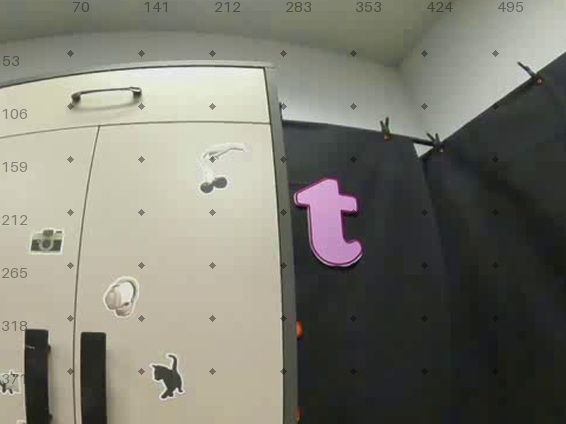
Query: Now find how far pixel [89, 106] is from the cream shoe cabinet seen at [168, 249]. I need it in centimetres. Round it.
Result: 33 cm.
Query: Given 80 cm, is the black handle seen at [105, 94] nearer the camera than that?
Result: Yes.
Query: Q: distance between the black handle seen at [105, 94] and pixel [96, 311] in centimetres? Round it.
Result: 42 cm.
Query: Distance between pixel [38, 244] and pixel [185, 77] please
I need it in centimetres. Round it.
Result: 41 cm.
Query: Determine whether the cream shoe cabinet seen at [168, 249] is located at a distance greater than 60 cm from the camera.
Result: No.
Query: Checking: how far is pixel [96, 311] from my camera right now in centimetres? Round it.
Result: 41 cm.
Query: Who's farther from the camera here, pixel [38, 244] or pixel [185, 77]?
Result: Pixel [185, 77].
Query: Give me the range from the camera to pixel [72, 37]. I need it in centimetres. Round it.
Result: 226 cm.
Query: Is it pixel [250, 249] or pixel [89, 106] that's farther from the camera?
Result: Pixel [89, 106].
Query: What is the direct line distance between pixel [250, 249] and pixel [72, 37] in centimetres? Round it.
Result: 282 cm.
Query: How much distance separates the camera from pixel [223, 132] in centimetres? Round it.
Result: 57 cm.
